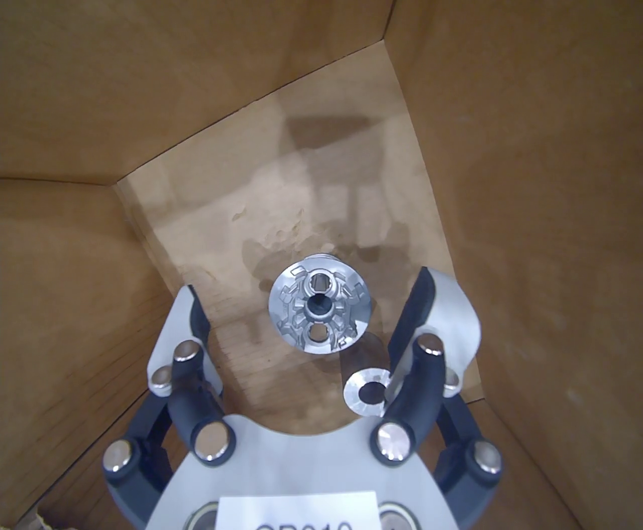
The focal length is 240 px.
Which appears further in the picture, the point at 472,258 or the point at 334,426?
the point at 334,426

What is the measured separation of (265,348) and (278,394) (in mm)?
47

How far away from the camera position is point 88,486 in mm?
104

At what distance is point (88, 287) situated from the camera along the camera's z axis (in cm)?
14.2

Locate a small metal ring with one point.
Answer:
(365, 392)

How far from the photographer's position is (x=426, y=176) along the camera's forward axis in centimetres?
16.8

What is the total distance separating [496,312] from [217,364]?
21.8 centimetres

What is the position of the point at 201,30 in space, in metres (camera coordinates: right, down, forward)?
(-0.048, -0.095, 0.089)

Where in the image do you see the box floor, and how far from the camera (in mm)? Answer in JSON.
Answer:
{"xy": [311, 201], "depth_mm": 176}

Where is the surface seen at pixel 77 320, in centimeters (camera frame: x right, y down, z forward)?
(-13.7, 3.1, 13.0)

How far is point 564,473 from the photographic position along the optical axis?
11.4 centimetres

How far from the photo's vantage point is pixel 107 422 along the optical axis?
0.13m

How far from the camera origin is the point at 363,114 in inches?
6.26

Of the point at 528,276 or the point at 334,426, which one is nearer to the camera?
the point at 528,276

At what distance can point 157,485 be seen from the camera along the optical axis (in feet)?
0.20

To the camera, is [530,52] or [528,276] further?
[528,276]

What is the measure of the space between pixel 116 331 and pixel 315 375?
151 millimetres

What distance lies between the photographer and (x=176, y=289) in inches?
7.91

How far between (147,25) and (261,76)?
71 mm
